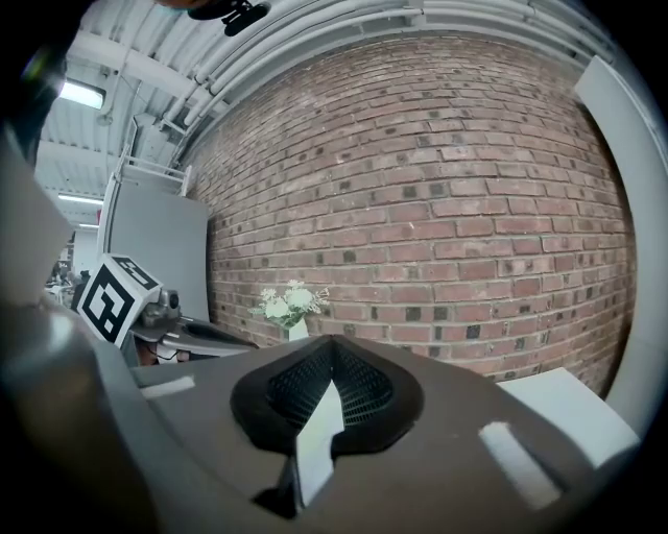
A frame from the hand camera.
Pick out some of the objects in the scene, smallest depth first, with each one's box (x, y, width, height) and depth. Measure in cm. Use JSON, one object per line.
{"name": "white flower bouquet", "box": [249, 280, 80, 50], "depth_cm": 41.0}
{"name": "white vase", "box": [288, 318, 21, 23], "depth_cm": 49.1}

